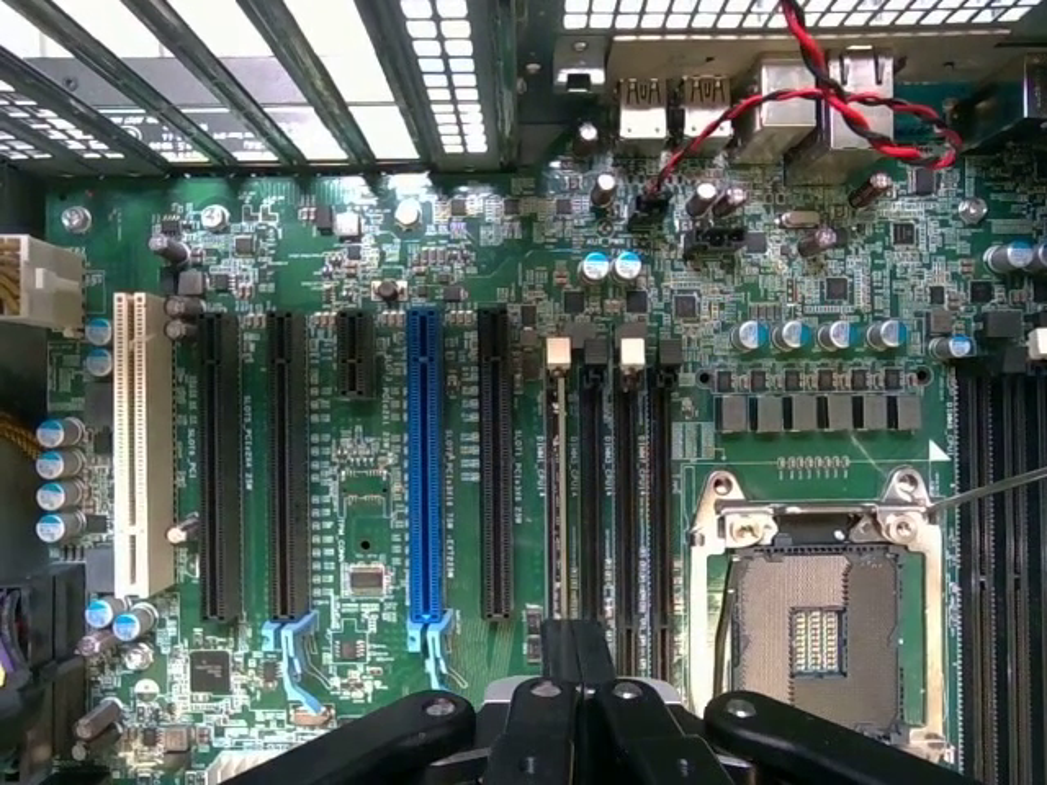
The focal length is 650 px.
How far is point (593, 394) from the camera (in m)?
0.191
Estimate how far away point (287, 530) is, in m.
0.187
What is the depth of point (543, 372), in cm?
19.3
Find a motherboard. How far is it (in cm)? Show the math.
Position in the image: (386, 424)
Edge pixels: (51, 478), (959, 455)
Apparent size = sqrt((959 - 51)**2 + (478 - 455)**2) = 908 px
Physical size ~ 27.0 cm
Depth = focal length * physical size / apparent size = 650 * 27.0 / 908 = 19.3 cm
